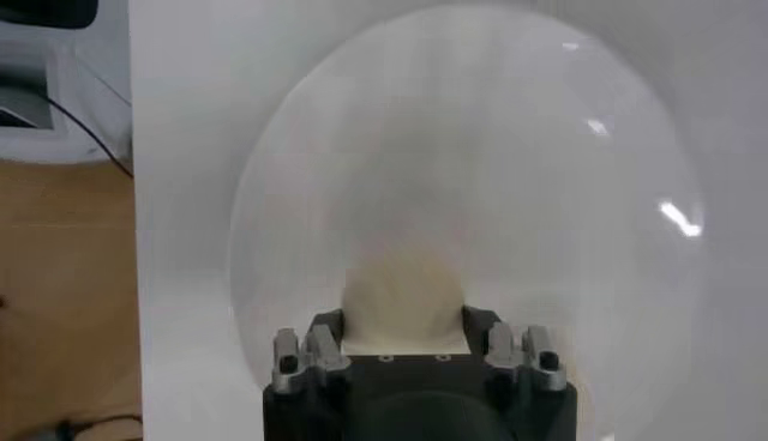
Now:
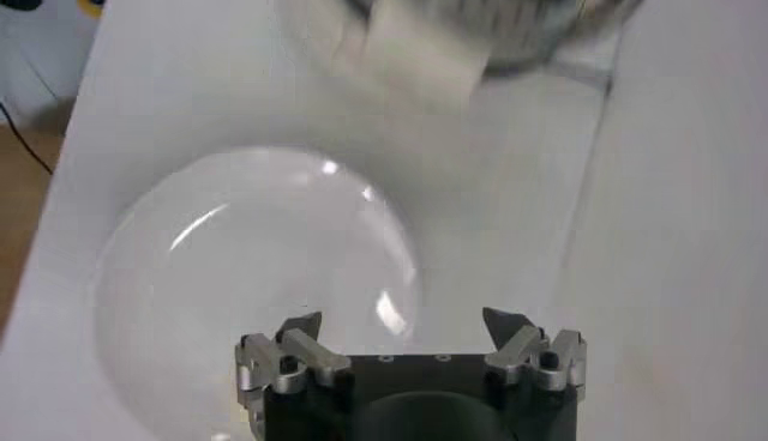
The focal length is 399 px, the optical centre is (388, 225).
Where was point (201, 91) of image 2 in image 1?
out of view
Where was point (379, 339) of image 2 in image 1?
[645, 273]
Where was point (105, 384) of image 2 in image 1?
hidden
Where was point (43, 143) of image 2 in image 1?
hidden
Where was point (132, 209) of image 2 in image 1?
[250, 161]
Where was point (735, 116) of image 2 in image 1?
out of view
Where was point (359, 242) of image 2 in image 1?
[583, 129]
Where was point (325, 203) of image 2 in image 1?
[519, 78]
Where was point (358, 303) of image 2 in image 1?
[601, 226]
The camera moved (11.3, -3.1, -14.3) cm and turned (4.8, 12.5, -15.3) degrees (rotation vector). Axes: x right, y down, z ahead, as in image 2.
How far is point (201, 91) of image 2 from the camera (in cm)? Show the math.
In image 1: out of view, so can't triangulate
Depth by eye ≈ 38.1 cm
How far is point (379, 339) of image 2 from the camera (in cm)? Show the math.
In image 1: (645, 273)
Lens distortion: small
With the camera's turn undone = (645, 273) rotated by (-4.8, -12.5, 15.3) degrees = (517, 351)
Parallax in x = 517 − 379 = 138 px
Pixels from centre = 517 − 388 = 129 px
Depth = (focal length × move right − pixels from centre × move ahead) ÷ parallax = (399 × 11.3 − 129 × (-14.3)) ÷ 138 = (4508.7 − (-1844.7)) ÷ 138 = 6353.4 ÷ 138 = 46.0 cm
